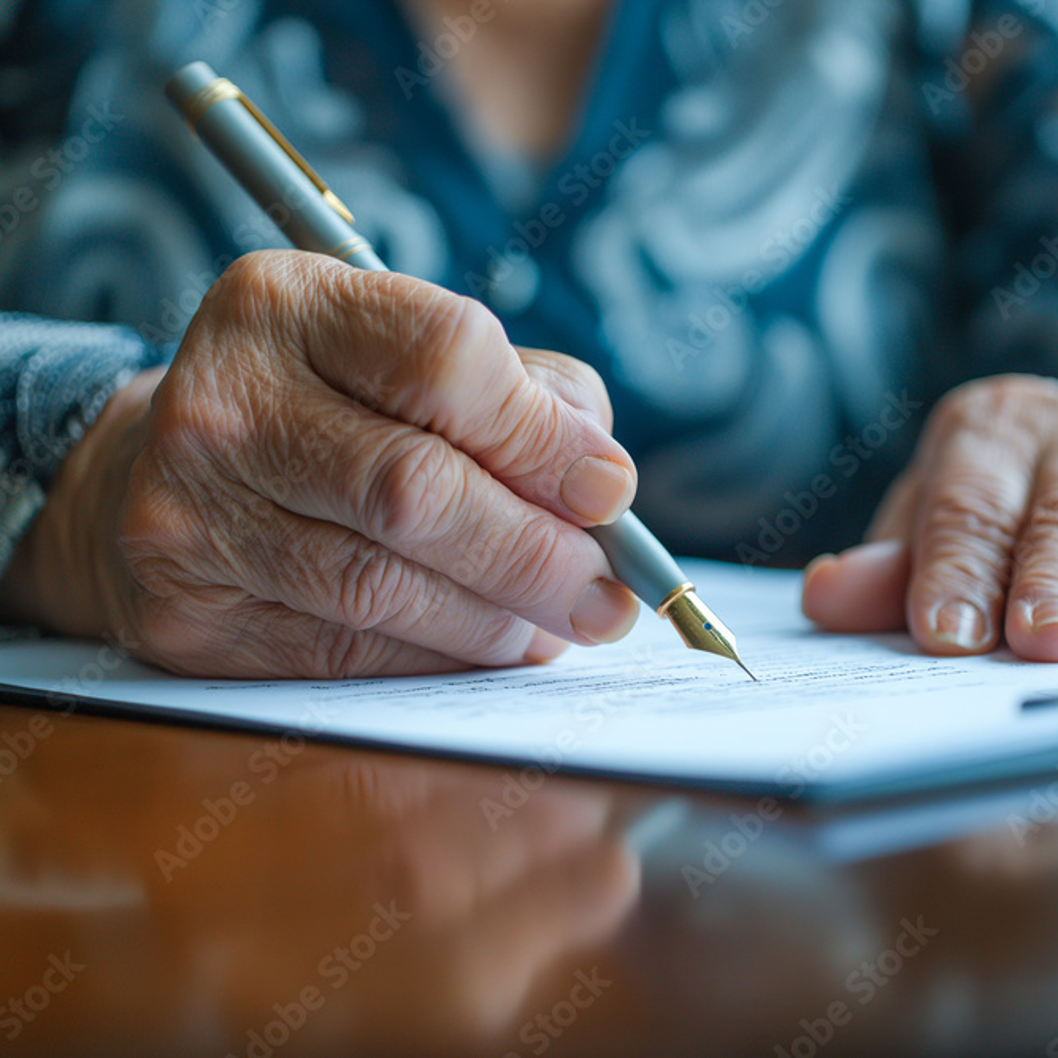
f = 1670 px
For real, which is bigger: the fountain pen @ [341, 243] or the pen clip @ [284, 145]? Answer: fountain pen
